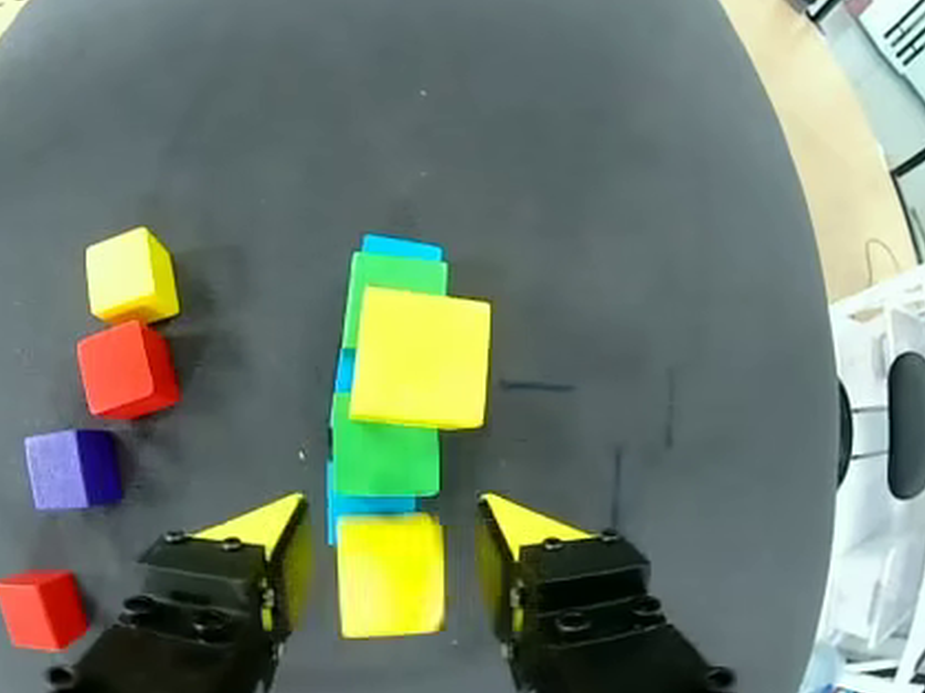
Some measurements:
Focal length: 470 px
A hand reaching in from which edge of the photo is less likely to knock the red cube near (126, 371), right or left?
right
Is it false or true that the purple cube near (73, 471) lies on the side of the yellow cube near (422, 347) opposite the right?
true
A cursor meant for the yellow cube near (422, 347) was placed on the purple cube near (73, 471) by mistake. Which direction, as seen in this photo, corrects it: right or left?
right
